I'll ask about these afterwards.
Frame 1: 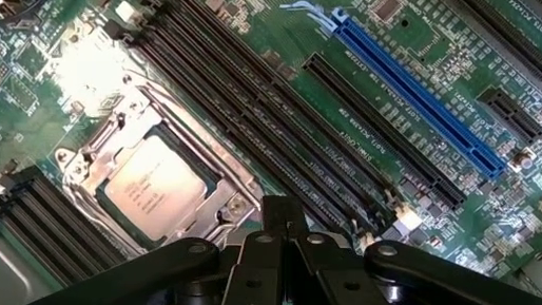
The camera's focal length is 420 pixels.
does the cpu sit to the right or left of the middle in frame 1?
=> Left.
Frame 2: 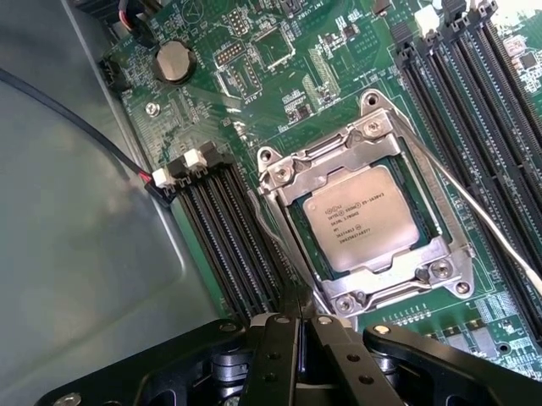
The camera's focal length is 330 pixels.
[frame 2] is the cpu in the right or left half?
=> Right.
